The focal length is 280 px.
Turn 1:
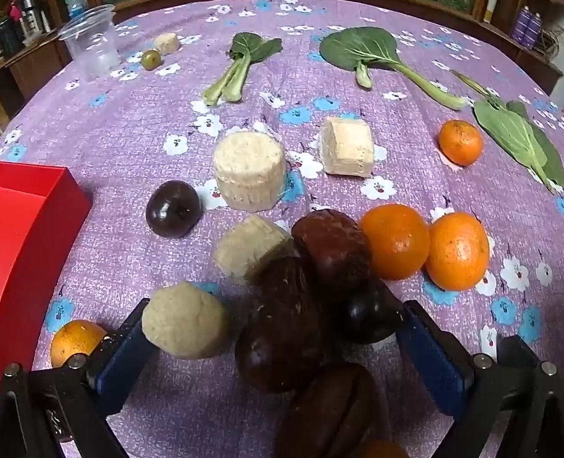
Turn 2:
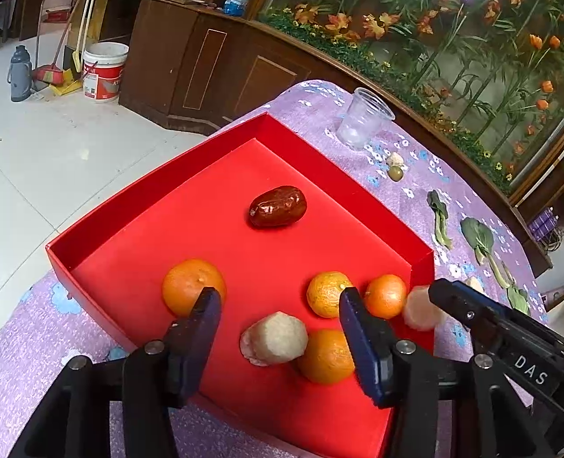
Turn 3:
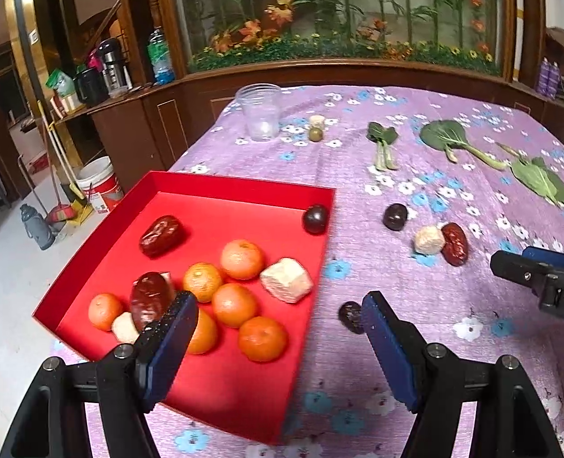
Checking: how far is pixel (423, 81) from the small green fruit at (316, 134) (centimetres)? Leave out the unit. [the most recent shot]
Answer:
109.8
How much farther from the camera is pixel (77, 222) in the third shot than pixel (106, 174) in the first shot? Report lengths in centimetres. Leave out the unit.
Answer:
149.0
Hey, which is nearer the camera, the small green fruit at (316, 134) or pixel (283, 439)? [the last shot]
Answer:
pixel (283, 439)
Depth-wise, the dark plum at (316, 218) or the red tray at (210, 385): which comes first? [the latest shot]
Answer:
red tray
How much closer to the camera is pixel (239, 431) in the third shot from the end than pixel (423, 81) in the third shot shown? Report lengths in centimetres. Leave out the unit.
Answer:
100.2
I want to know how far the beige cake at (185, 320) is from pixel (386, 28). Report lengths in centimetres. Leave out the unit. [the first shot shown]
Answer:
48.5
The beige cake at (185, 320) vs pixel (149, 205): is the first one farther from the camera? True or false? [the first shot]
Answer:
false
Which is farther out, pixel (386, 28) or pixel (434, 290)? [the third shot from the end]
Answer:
pixel (386, 28)
